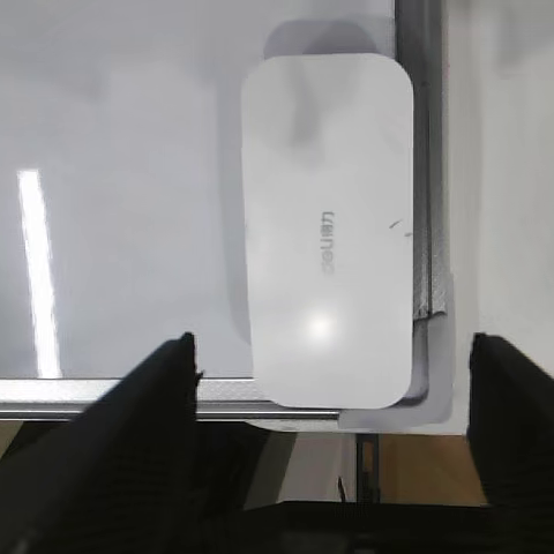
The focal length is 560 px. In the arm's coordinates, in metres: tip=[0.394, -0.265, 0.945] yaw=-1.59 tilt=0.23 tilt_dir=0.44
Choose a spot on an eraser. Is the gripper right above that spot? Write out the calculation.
Eraser: pixel (327, 232)
Spot straight below the gripper: (350, 270)
Gap right in the picture ≈ -0.009 m
Gap up in the picture ≈ 0.015 m
Picture right, in the arm's axes = (cos(yaw), sin(yaw)) = (cos(-1.59), sin(-1.59)) = (-0.019, -1.000)
Picture up, in the arm's axes = (-sin(yaw), cos(yaw)) = (1.000, -0.019)
Move = gap right · picture right + gap up · picture up = -0.009 · (-0.019, -1.000) + 0.015 · (1.000, -0.019) = (0.015, 0.009) m
Target = tip + move = (0.394, -0.265) + (0.015, 0.009) = (0.409, -0.256) m
Length of the move = √(0.015² + 0.009²) = 0.017 m
Lined up (within 0.02 m)? 0.017 < 0.02, so yes
